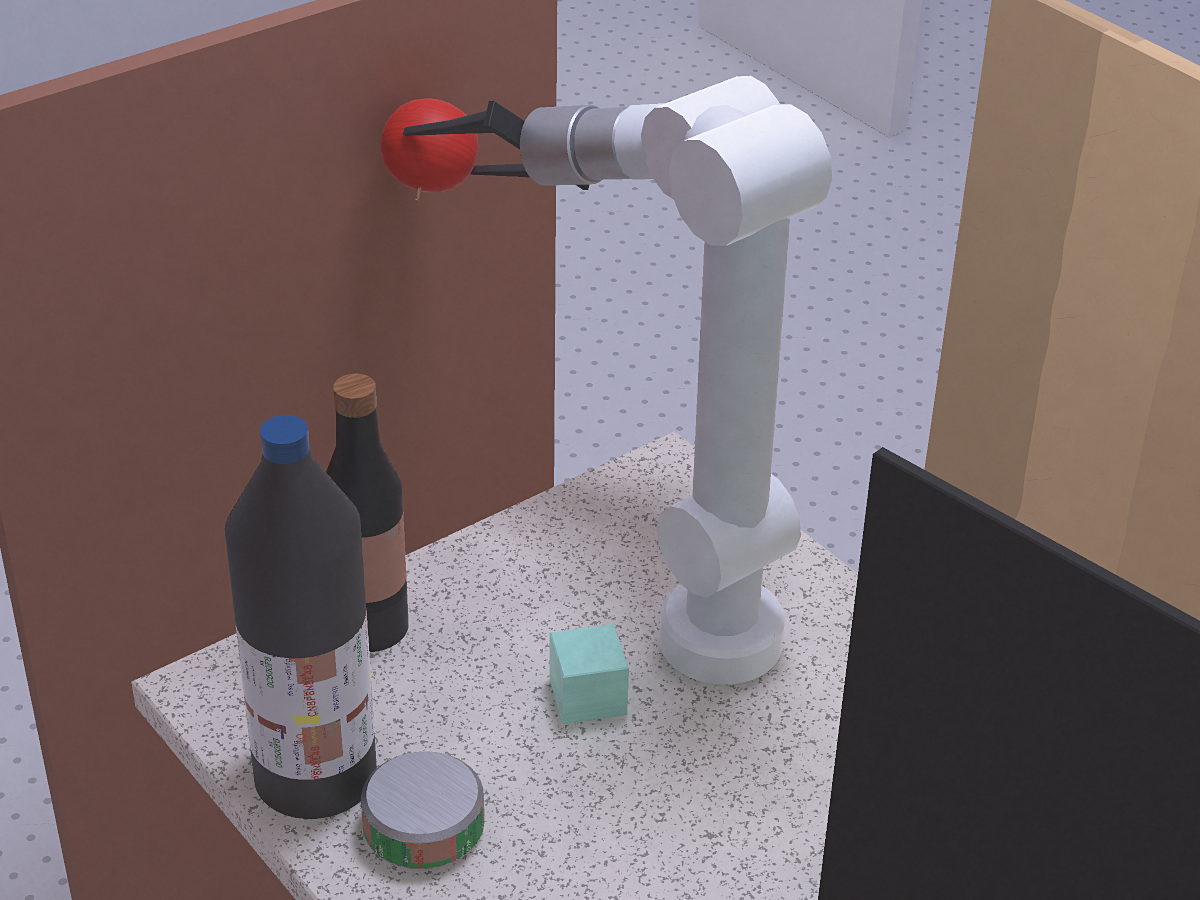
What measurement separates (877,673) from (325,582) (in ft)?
1.317

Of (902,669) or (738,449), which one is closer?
(902,669)

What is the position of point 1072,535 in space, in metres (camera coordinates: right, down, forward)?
(0.450, 0.081, 2.018)

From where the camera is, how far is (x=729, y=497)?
1.516 metres

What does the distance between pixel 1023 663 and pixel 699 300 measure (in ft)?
7.656

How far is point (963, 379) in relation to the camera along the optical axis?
206.3 cm

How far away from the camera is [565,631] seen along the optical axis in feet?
5.175

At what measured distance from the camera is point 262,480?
1.345 metres

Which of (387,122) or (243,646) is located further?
(387,122)

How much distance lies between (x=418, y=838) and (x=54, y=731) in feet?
1.763

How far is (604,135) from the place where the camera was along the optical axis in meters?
1.566

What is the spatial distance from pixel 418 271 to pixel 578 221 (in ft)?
5.646

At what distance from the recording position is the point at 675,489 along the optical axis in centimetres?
179.1

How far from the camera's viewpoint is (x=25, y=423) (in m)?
1.655

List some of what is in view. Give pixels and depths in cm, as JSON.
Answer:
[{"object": "bottle", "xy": [375, 506], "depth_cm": 154.4}, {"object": "cube", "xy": [588, 673], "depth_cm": 154.3}]

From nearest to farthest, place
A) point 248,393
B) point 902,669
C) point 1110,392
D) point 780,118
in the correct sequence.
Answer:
point 902,669 → point 780,118 → point 248,393 → point 1110,392

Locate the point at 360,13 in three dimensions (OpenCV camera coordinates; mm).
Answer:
(-187, -341, 1656)

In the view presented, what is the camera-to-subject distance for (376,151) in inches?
68.39
